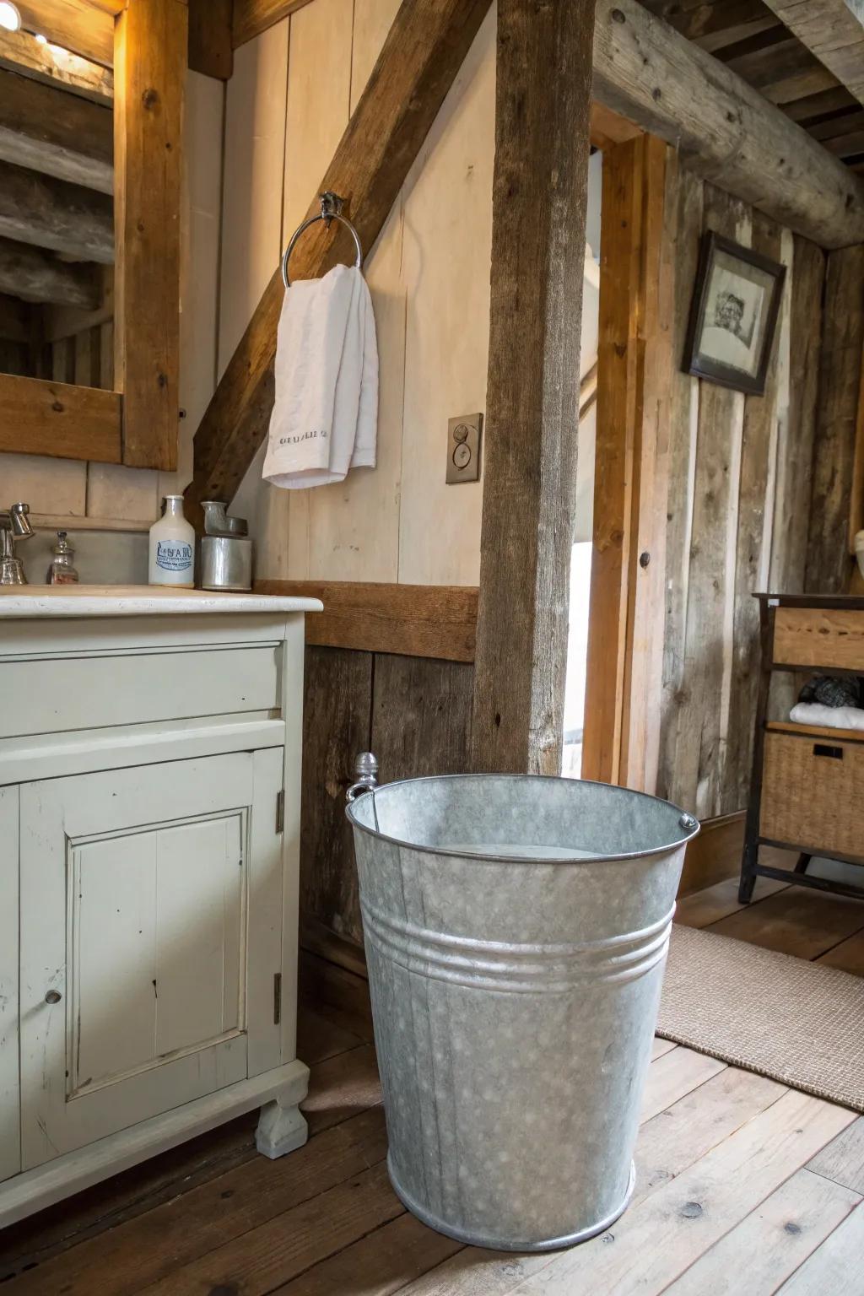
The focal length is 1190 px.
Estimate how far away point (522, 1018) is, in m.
1.291
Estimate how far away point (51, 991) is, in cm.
132.3
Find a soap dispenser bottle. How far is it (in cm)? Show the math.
Location: (172, 547)
Endpoints: (171, 495), (172, 585)
Span in pixels = √((172 - 171)² + (585 - 495)²) = 90 px
Real span ≈ 14.1 cm
Distance from the camera = focal length × real span / span in pixels = 1190 × 14.1 / 90 = 186.4 cm
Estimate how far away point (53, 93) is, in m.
1.797
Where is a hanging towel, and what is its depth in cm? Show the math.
Location: (323, 382)
Endpoints: (312, 483), (336, 266)
Span in pixels = √((336 - 312)² + (483 - 266)²) = 218 px
Real span ≈ 32.3 cm
Distance from the camera = focal length × real span / span in pixels = 1190 × 32.3 / 218 = 176.3 cm
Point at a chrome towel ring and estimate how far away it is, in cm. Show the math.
Location: (326, 215)
Endpoints: (283, 282), (343, 198)
Span in pixels = √((343 - 283)² + (282 - 198)²) = 103 px
Real span ≈ 15.2 cm
Distance from the camera = focal length × real span / span in pixels = 1190 × 15.2 / 103 = 175.6 cm
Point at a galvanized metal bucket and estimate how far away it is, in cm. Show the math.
Location: (515, 993)
Endpoints: (515, 1250), (518, 775)
Span in pixels = √((518 - 515)² + (1250 - 775)²) = 475 px
Real span ≈ 53.0 cm
Distance from the camera = focal length × real span / span in pixels = 1190 × 53.0 / 475 = 132.8 cm
